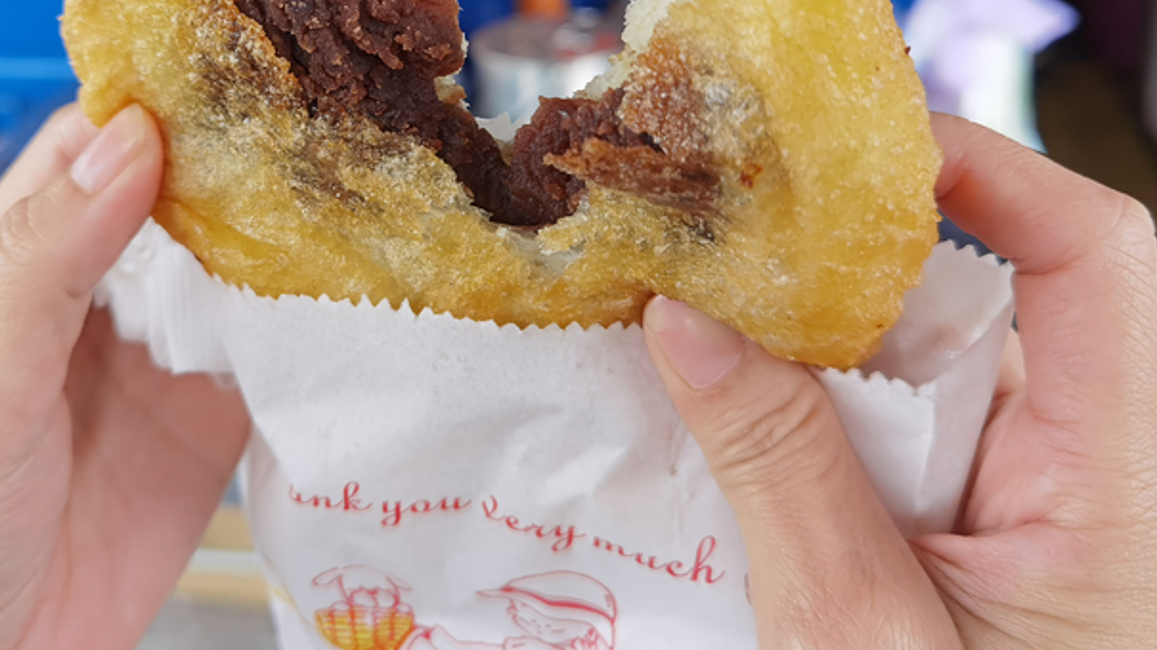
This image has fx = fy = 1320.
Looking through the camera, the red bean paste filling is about 168 mm away.
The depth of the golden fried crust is 171 mm.
